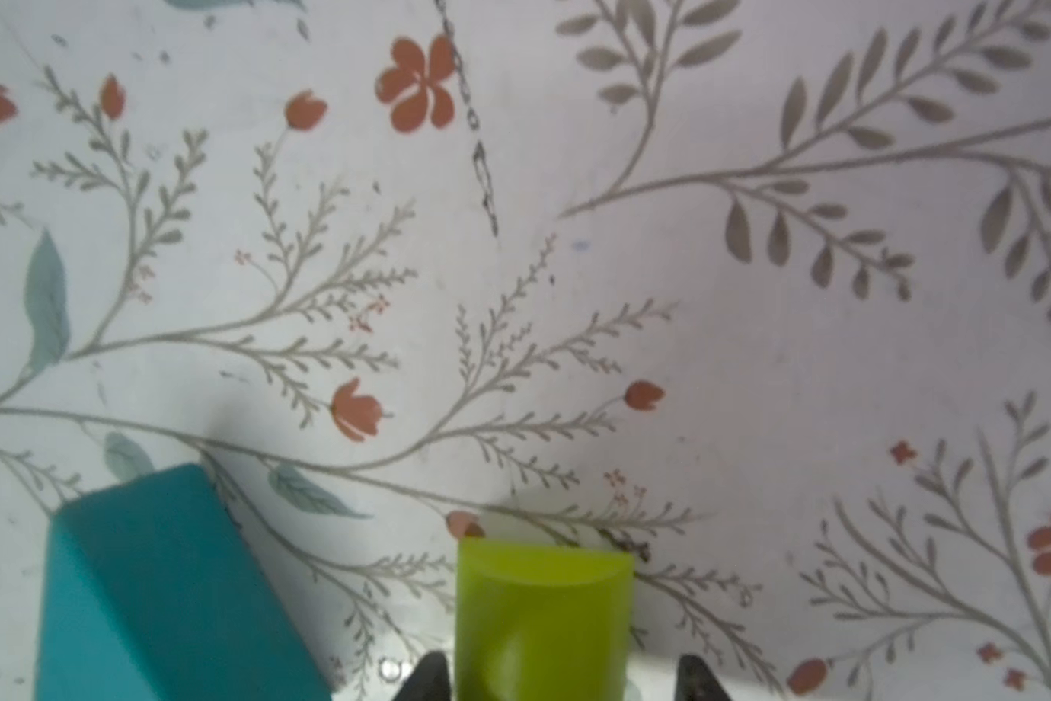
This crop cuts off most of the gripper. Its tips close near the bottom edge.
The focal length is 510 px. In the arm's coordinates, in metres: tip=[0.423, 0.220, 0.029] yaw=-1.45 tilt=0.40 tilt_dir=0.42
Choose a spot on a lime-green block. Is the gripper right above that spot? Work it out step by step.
Lime-green block: pixel (543, 637)
Going straight down, the gripper lands at: (565, 688)
Gap right in the image ~ -0.002 m
Gap up in the image ~ 0.014 m
Image right, in the arm's axes = (cos(yaw), sin(yaw)) = (cos(-1.45), sin(-1.45)) = (0.121, -0.993)
Image up, in the arm's axes = (-sin(yaw), cos(yaw)) = (0.993, 0.121)
Move = gap right * image right + gap up * image up = -0.002 * (0.121, -0.993) + 0.014 * (0.993, 0.121) = (0.014, 0.004) m
New position = tip + move = (0.423, 0.220) + (0.014, 0.004) = (0.437, 0.224) m
Distance to move = sqrt(0.014**2 + 0.004**2) = 0.015 m
Lined up (within 0.02 m)? 0.015 < 0.02, so yes
